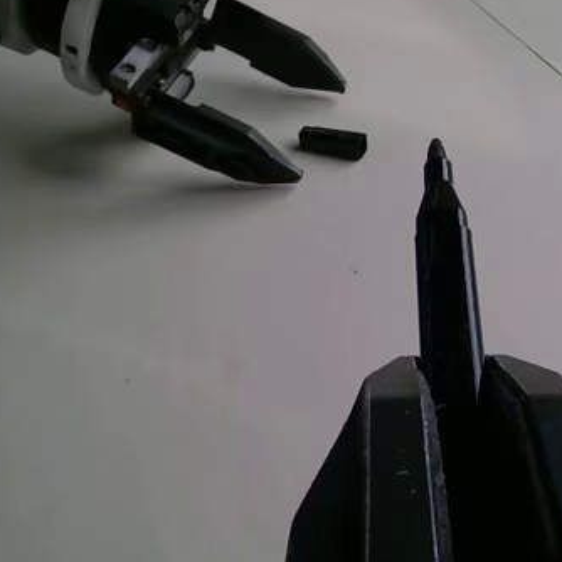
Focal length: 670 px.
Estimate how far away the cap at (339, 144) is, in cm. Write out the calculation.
True span ~ 3.3 cm
Opposite edges: (298, 139), (366, 148)
Span in pixels = sqrt((366 - 298)**2 + (148 - 139)**2) = 69 px
Depth = focal length * true span / span in pixels = 670 * 3.3 / 69 = 32.0 cm
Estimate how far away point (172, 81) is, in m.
0.299
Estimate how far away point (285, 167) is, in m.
0.290
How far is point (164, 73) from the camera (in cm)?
29.0
